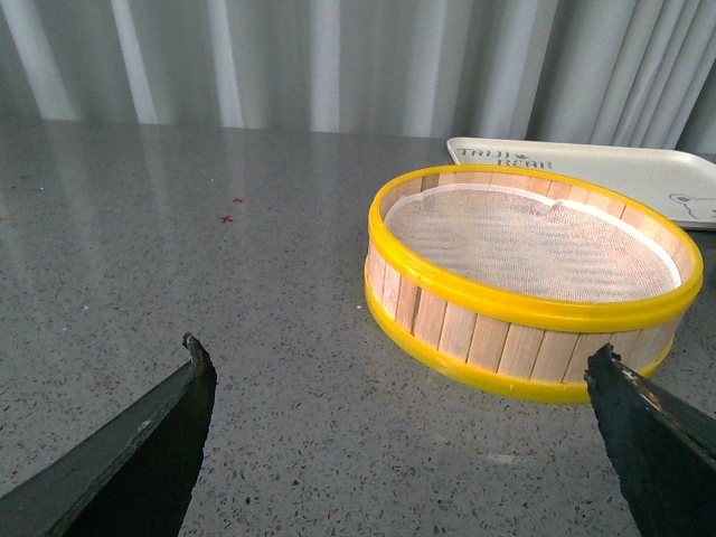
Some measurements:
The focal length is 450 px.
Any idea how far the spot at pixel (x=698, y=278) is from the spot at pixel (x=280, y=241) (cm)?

The distance is about 30.9cm.

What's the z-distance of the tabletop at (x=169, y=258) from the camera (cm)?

Maybe 37.2cm.

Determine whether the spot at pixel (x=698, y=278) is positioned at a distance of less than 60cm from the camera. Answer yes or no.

yes

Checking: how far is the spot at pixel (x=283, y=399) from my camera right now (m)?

The camera is 0.247m from the spot at pixel (x=283, y=399).

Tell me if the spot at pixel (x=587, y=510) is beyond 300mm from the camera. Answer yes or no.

no

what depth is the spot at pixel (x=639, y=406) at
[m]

Approximately 0.083m.

